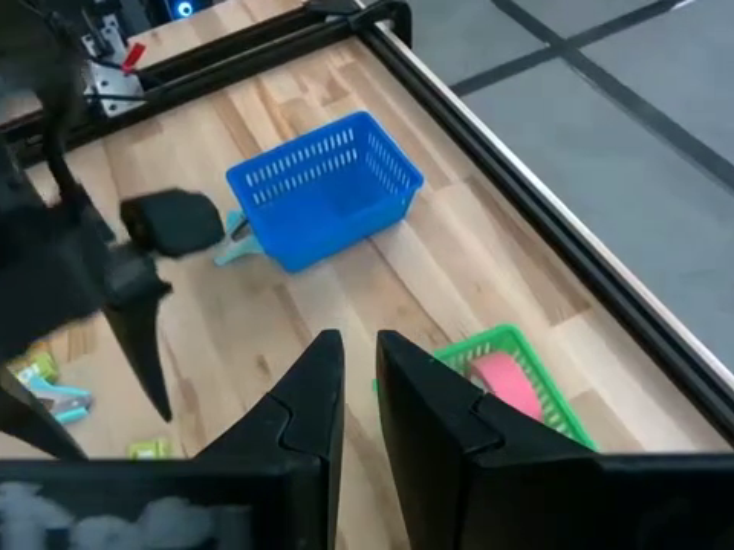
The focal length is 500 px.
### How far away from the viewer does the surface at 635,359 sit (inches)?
16.3 in.

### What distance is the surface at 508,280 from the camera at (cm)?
45.6 cm.

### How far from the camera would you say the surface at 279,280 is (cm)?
46.5 cm.

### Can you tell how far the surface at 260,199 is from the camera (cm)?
49.9 cm.

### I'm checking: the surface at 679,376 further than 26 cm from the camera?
Yes.

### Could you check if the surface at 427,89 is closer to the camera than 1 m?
Yes.

